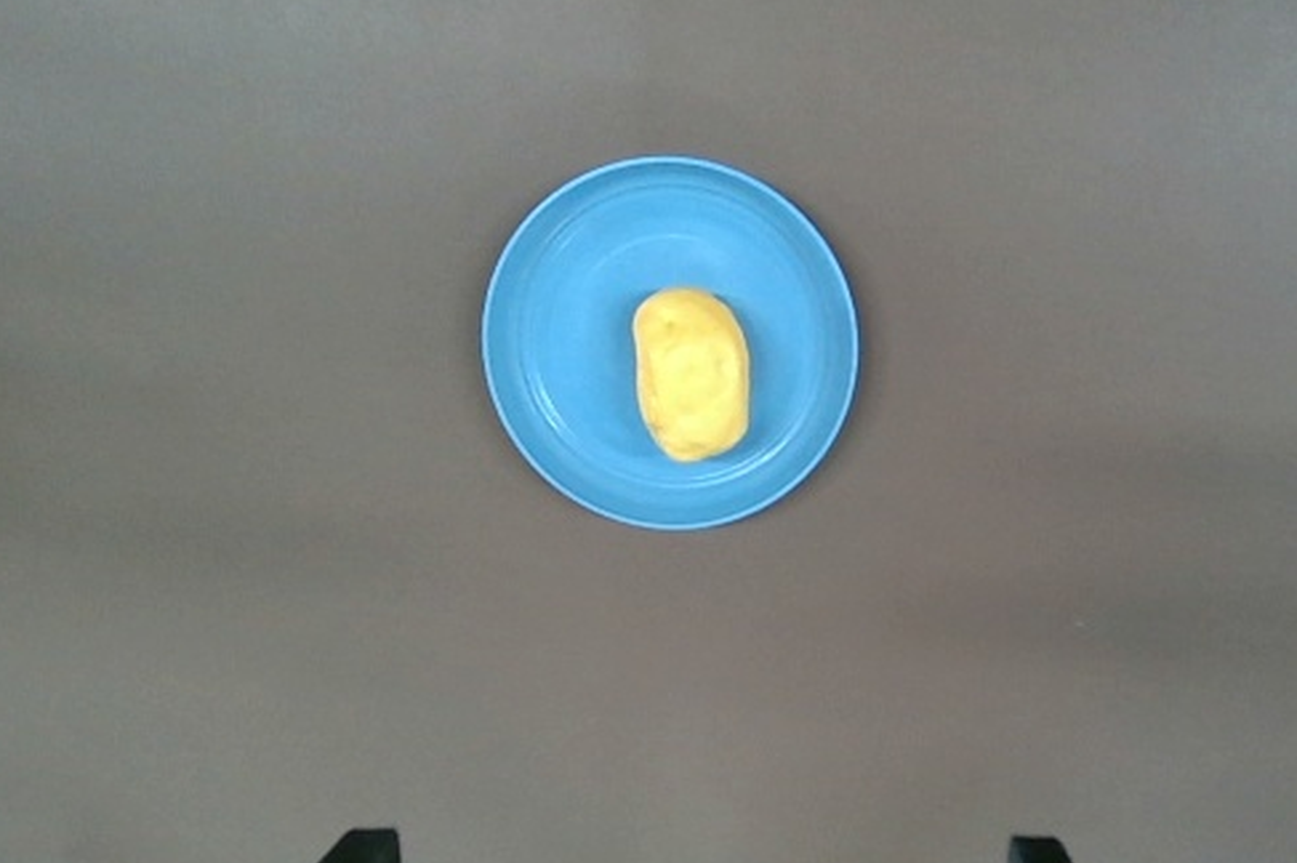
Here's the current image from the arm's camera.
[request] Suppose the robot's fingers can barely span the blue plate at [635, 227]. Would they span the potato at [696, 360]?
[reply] yes
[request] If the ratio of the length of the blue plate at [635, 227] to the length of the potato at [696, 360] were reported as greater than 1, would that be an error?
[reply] no
